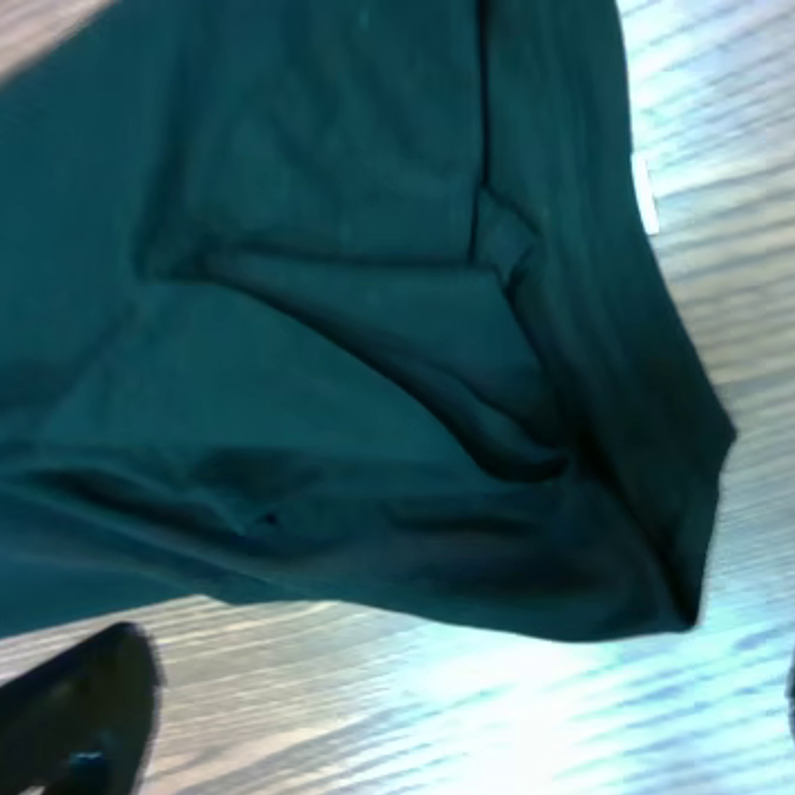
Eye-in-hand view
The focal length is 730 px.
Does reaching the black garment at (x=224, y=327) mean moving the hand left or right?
Left, no doubt.

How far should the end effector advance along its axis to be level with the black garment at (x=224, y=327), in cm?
About 17.6 cm along the axis.

